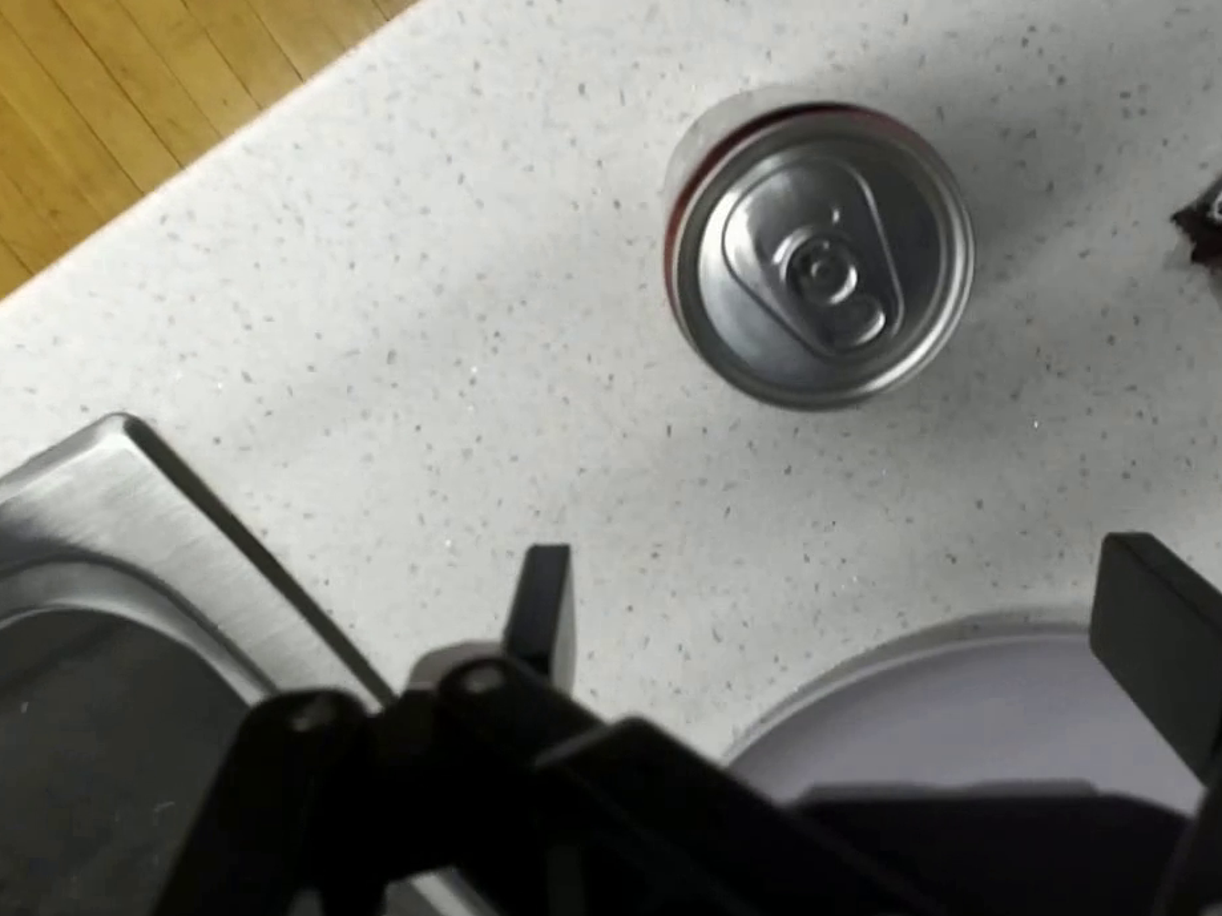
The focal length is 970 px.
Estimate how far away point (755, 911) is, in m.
0.073
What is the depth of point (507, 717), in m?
0.105
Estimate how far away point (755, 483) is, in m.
0.304
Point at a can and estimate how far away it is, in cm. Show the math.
Pixel: (818, 210)
Edges: (665, 250), (974, 250)
Apparent span = 974 − 665 = 309 px
True span ≈ 5.5 cm
Distance = focal length × true span ÷ apparent span = 970 × 5.5 ÷ 309 = 17.3 cm
